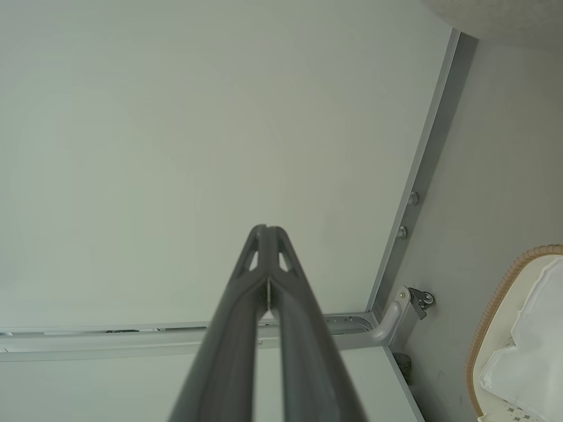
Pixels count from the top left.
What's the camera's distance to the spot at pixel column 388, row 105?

61.8 cm

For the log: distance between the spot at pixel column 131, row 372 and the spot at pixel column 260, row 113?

70.4 cm

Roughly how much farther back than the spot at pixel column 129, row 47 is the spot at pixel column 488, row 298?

10.6 cm

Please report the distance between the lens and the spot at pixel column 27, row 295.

69.8 cm

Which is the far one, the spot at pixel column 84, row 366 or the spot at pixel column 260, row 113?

the spot at pixel column 84, row 366

